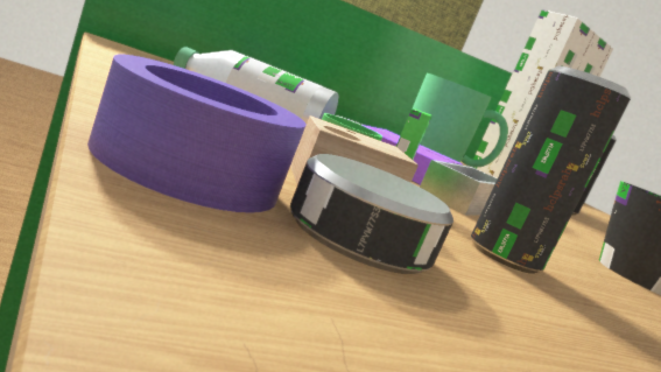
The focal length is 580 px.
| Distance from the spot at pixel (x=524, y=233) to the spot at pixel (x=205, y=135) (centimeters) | 23 |
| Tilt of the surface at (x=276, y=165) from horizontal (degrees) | 89 |
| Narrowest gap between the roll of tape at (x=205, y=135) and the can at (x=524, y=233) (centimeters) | 15 |
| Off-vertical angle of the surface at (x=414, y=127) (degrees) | 0 |
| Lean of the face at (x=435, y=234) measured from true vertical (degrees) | 1 |
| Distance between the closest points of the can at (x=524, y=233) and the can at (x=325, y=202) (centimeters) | 8 |
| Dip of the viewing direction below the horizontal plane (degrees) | 12 |
